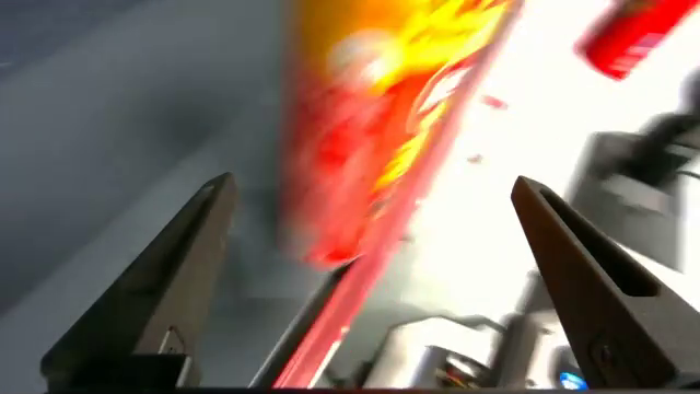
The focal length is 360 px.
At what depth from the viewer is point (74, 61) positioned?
11.81 inches

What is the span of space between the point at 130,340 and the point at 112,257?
0.638 feet

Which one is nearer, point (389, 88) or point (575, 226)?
point (575, 226)

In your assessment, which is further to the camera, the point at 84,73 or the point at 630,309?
the point at 84,73

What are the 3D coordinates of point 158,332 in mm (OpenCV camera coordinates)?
(-39, 26, 74)

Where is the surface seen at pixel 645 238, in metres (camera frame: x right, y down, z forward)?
(0.327, 0.037, 0.392)

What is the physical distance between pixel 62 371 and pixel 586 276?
0.357 feet

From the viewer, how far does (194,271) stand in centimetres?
9.1

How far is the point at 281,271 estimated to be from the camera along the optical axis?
0.783 ft

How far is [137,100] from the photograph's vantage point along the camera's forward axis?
0.292 meters

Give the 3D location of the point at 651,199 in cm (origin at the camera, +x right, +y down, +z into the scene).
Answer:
(35.1, -0.5, 41.3)

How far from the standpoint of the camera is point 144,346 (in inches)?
2.72

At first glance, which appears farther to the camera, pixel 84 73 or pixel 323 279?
pixel 84 73

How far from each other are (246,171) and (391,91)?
173mm

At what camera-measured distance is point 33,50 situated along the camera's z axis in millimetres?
276

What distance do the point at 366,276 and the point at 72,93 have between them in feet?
0.897

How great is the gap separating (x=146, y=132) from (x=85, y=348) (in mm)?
252

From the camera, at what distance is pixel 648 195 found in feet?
1.368

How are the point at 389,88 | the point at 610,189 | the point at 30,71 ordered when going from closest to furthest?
the point at 389,88, the point at 30,71, the point at 610,189

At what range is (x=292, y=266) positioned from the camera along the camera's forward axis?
0.792 ft

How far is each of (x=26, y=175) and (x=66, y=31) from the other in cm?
12.8

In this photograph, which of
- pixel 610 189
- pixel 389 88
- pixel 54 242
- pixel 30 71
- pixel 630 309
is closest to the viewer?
pixel 630 309

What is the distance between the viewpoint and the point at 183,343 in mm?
85
